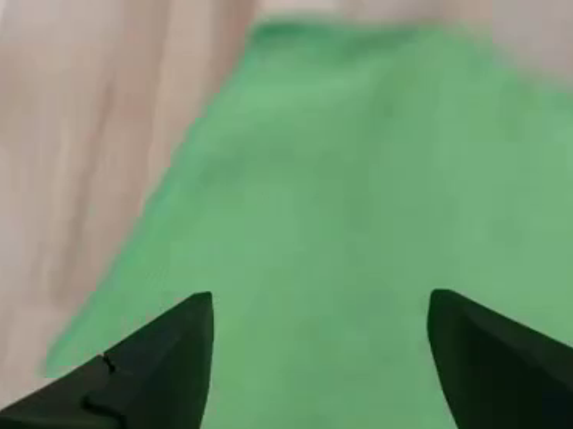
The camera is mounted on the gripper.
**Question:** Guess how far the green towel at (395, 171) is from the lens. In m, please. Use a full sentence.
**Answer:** In this image, the depth of the green towel at (395, 171) is roughly 0.213 m.

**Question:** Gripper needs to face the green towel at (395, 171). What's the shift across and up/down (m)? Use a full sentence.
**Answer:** The end effector points straight at the green towel at (395, 171) after shifting 0.041 m to the right and 0.003 m up.

